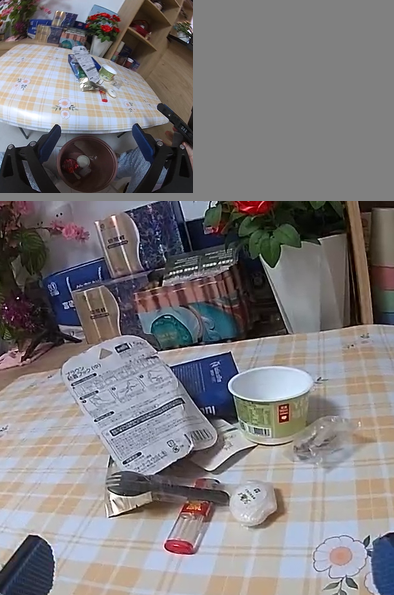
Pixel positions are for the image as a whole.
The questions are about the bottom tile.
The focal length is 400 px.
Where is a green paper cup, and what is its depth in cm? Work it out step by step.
Position in the image: (270, 403)
Endpoints: (235, 405), (307, 405)
Size in the image = 307 - 235 = 72 px
Actual size ≈ 7.2 cm
Distance = focal length * actual size / size in the image = 400 * 7.2 / 72 = 40.0 cm
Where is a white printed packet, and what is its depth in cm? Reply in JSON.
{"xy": [136, 409], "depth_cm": 38.8}
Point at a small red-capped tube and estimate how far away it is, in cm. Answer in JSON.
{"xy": [190, 525], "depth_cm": 31.7}
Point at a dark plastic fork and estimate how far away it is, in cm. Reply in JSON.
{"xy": [163, 485], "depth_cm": 33.6}
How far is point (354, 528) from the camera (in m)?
0.28
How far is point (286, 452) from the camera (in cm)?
38.5
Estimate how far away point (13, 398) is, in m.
0.73
